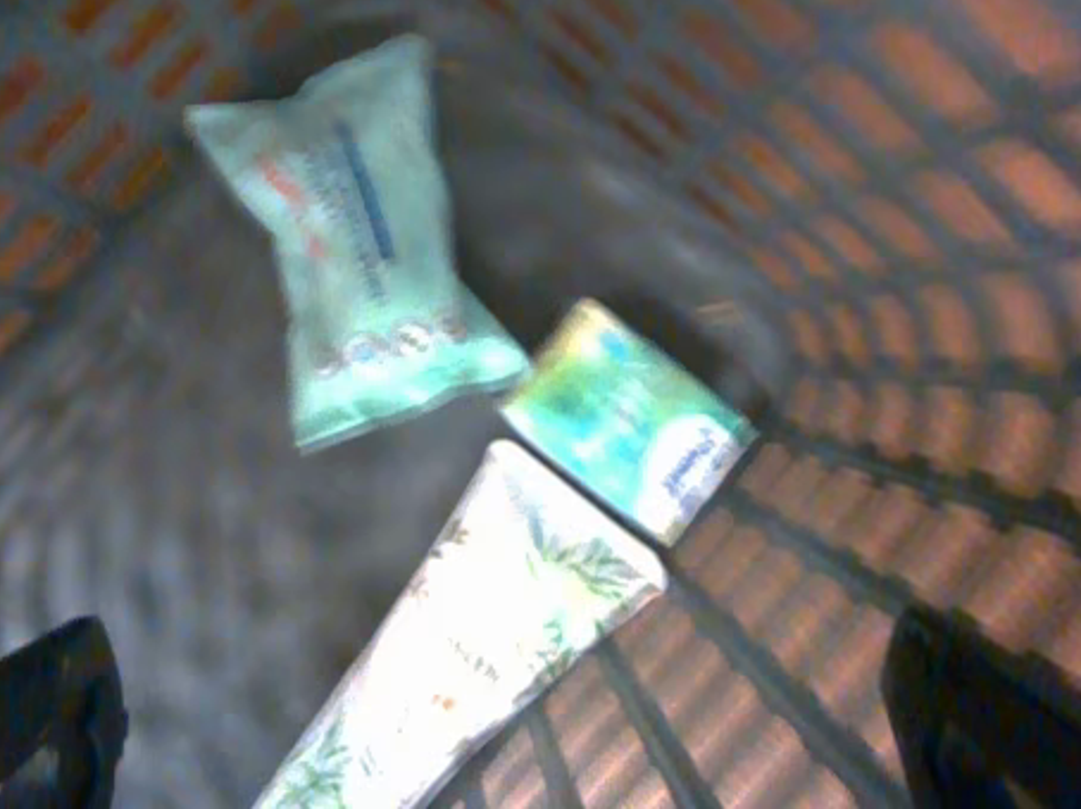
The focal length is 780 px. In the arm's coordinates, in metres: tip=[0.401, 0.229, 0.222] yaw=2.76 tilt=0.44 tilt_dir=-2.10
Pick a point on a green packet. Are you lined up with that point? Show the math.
Green packet: at (613, 412)
Where the gripper would land: (471, 462)
Offset right in the image ≈ 0.048 m
Offset up in the image ≈ 0.020 m
Image right, in the arm's axes = (cos(yaw), sin(yaw)) = (cos(2.76), sin(2.76)) = (-0.928, 0.372)
Image up, in the arm's axes = (-sin(yaw), cos(yaw)) = (-0.372, -0.928)
Move = offset right × image right + offset up × image up = 0.048 × (-0.928, 0.372) + 0.020 × (-0.372, -0.928) = (-0.052, -0.001) m
Target = tip + move = (0.401, 0.229) + (-0.052, -0.001) = (0.349, 0.228) m
Distance to move = √((-0.052)² + (-0.001)²) = 0.052 m
Lined up (within 0.02 m)? 0.052 ≥ 0.02, so no
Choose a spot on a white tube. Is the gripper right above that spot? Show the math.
White tube: at (534, 579)
Where the gripper would land: (471, 462)
Offset right in the image ≈ 0.022 m
Offset up in the image ≈ -0.039 m
Image right, in the arm's axes = (cos(yaw), sin(yaw)) = (cos(2.76), sin(2.76)) = (-0.928, 0.372)
Image up, in the arm's axes = (-sin(yaw), cos(yaw)) = (-0.372, -0.928)
Move = offset right × image right + offset up × image up = 0.022 × (-0.928, 0.372) + (-0.039) × (-0.372, -0.928) = (-0.006, 0.044) m
Target = tip + move = (0.401, 0.229) + (-0.006, 0.044) = (0.395, 0.273) m
Distance to move = √((-0.006)² + 0.044²) = 0.044 m
Lined up (within 0.02 m)? 0.044 ≥ 0.02, so no
